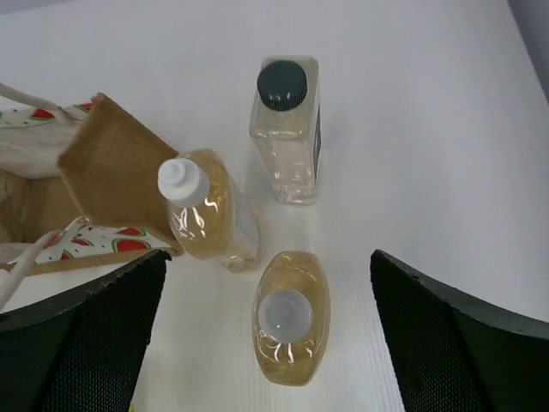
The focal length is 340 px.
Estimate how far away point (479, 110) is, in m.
0.40
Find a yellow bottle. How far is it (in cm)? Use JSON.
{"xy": [290, 322], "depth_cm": 18.3}
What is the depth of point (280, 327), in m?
0.18
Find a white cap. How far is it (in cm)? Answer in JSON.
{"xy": [184, 184], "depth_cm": 21.8}
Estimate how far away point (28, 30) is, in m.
0.56
